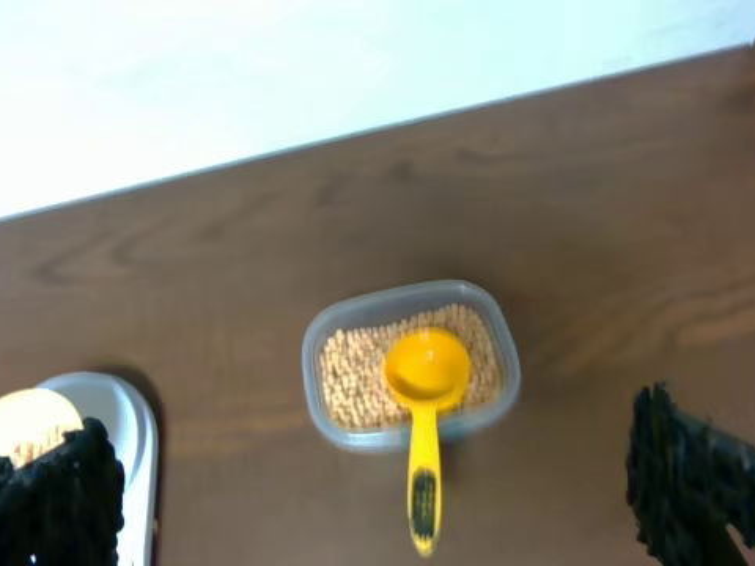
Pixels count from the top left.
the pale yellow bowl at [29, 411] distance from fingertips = 42.1 cm
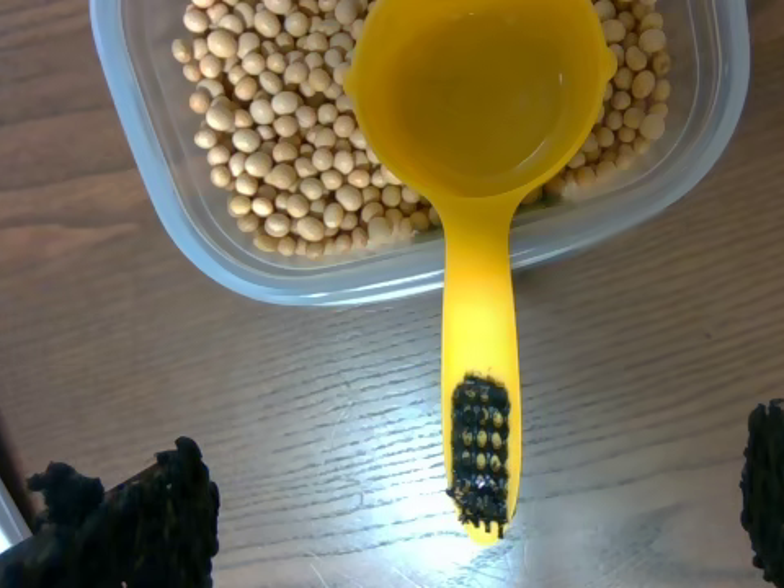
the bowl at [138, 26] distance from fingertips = 14.1 cm
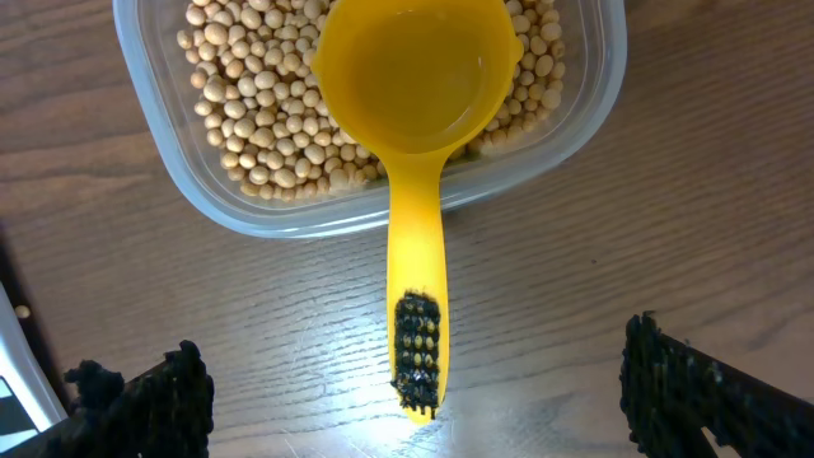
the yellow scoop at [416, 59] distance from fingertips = 10.7 cm
